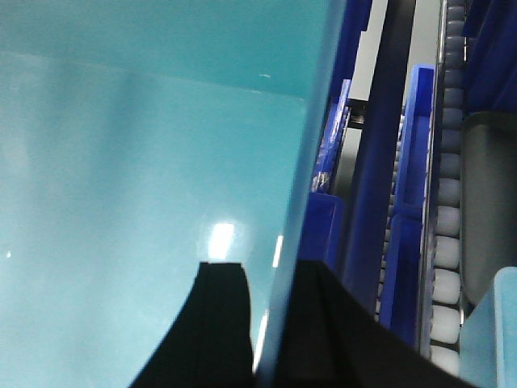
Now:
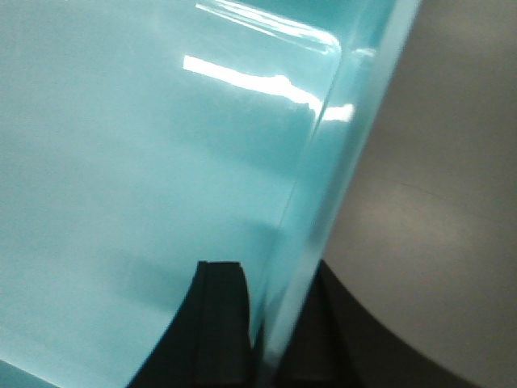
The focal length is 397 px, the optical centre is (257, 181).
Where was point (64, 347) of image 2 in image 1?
[105, 255]
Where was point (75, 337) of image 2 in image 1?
[116, 246]
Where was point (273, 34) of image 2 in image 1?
out of view
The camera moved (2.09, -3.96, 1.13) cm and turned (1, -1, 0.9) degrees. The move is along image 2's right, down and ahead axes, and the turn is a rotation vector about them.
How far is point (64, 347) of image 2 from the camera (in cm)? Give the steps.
Match in image 1: (105, 255)
Lens distortion: small
With the camera's turn undone = (105, 255) rotated by (-1, 1, -0.9) degrees = (114, 264)
Parallax in y = 264 − 347 = -83 px
Pixels from centre = 264 − 181 = 83 px
Depth = (focal length × move down − pixels from centre × move ahead) / parallax = (397 × (-3.96) − 83 × 1.13) / (-83) = (-1572.12 − 93.79) / (-83) = -1665.91 / (-83) = 20.1 cm
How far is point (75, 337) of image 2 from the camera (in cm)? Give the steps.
Match in image 1: (116, 246)
Lens distortion: small
With the camera's turn undone = (116, 246) rotated by (-1, 1, -0.9) degrees = (124, 255)
Parallax in y = 255 − 337 = -82 px
Pixels from centre = 255 − 181 = 74 px
Depth = (focal length × move down − pixels from centre × move ahead) / parallax = (397 × (-3.96) − 74 × 1.13) / (-82) = (-1572.12 − 83.62) / (-82) = -1655.74 / (-82) = 20.2 cm
